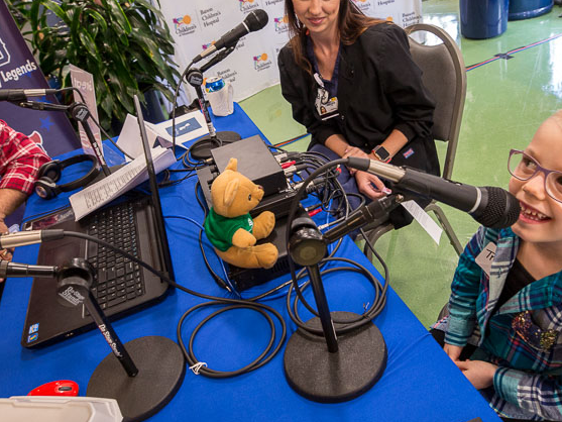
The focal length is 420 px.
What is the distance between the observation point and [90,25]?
2.24 m

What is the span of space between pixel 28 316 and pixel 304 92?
129cm

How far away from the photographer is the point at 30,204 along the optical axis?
147cm

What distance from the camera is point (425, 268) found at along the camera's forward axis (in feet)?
6.46

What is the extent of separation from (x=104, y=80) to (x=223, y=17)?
1.52 m

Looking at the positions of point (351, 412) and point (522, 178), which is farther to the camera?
point (522, 178)

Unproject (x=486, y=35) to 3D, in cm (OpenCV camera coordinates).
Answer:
(186, -161, 399)

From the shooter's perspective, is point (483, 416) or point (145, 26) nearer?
point (483, 416)

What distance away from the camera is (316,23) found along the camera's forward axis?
157 cm

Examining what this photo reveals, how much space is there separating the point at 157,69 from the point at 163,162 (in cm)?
151

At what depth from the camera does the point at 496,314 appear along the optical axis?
0.99 m

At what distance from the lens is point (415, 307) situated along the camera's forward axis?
1.79 m

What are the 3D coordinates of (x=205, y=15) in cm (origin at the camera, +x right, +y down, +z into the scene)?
(-63, -163, 334)

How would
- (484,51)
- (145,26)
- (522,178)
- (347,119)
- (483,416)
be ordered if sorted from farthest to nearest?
(484,51), (145,26), (347,119), (522,178), (483,416)

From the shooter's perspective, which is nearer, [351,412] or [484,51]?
[351,412]

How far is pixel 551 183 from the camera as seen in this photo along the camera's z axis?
808mm

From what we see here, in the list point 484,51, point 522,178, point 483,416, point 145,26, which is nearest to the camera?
point 483,416

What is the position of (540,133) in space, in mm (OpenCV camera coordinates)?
(478, -147, 836)

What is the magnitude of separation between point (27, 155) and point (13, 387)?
41.1 inches

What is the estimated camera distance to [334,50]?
165 cm

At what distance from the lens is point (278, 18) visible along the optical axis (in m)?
3.73

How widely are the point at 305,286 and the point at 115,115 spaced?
2008mm

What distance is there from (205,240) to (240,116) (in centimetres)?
81
